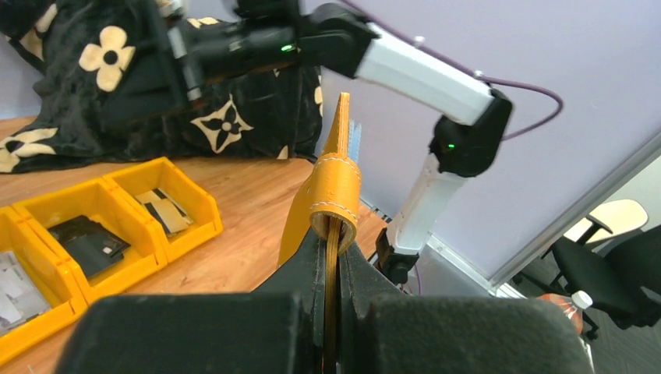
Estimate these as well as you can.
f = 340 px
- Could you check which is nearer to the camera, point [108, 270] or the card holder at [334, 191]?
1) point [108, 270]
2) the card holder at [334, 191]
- 2)
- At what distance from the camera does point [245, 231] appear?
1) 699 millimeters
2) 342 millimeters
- 1)
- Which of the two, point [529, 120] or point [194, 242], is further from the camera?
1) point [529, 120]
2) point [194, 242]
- 1)
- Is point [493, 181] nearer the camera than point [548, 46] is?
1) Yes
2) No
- 2)
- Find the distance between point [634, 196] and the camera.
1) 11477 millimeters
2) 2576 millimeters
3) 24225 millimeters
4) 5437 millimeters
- 2)
